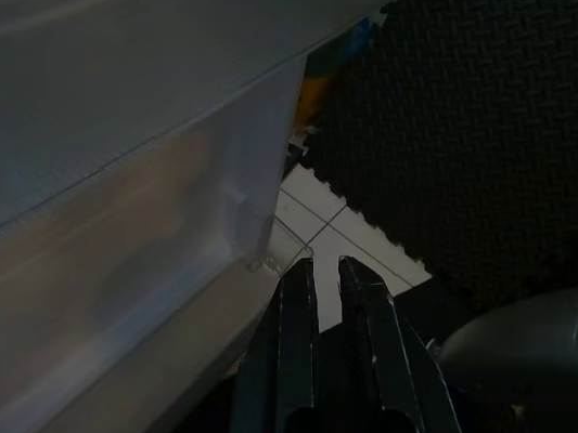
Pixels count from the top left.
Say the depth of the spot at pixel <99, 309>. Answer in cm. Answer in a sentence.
The range from the camera to the spot at pixel <99, 309> is 42.2 cm.
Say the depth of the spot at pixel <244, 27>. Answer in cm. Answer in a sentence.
The spot at pixel <244, 27> sits 20.6 cm from the camera.
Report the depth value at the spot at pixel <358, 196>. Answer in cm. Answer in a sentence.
The spot at pixel <358, 196> has a depth from the camera of 96.4 cm.
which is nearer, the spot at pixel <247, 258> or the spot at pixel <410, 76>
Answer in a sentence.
In the depth comparison of the spot at pixel <247, 258> and the spot at pixel <410, 76>, the closer one is the spot at pixel <247, 258>.
